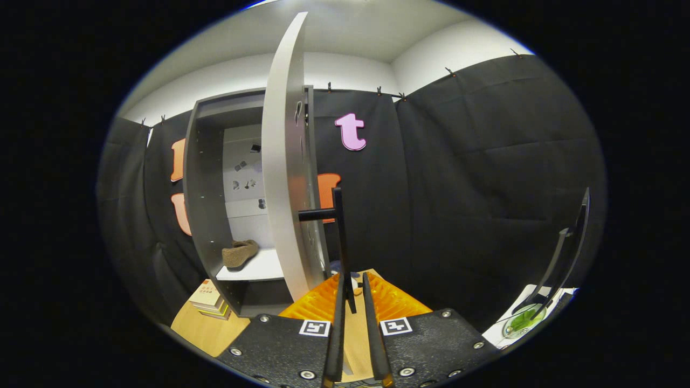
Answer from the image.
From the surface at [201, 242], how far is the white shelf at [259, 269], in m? 0.198 metres
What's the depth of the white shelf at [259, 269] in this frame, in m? 0.444 metres
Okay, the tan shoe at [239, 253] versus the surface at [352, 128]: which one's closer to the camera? The tan shoe at [239, 253]
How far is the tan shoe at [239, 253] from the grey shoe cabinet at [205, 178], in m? 0.296 metres
